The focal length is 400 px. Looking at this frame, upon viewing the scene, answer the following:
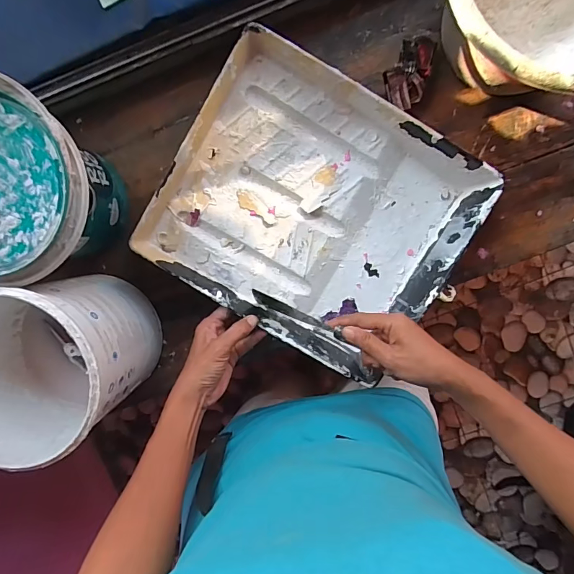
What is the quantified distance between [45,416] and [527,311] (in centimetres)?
129.0

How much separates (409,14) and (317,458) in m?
0.526

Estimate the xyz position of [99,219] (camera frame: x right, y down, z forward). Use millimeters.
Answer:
(-221, -80, 473)

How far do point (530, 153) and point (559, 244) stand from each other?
0.124 metres

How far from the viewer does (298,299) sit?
515 mm

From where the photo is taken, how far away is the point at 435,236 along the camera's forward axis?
0.518 metres

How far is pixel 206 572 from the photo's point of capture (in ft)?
0.653

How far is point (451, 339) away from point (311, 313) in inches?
35.56

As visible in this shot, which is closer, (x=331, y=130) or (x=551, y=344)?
(x=331, y=130)

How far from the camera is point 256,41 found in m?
0.466

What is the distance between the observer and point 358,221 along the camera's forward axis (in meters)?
0.510

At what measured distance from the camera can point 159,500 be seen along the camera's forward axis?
368mm

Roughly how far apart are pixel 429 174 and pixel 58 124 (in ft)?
1.350

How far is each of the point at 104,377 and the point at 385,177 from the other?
1.297ft

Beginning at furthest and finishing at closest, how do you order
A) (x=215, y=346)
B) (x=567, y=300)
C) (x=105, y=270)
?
(x=567, y=300) → (x=105, y=270) → (x=215, y=346)

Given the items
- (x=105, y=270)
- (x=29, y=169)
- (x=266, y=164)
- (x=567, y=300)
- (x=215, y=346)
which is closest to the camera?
(x=29, y=169)

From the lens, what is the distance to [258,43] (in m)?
0.467

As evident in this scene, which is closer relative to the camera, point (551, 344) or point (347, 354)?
point (347, 354)

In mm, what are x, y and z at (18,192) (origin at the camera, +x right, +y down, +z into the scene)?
(-236, -83, 352)

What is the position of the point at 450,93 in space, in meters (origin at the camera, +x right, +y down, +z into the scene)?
(0.205, -0.243, 0.502)

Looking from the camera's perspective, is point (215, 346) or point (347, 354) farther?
point (347, 354)

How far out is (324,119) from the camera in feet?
1.583

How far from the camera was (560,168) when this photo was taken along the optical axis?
0.507m
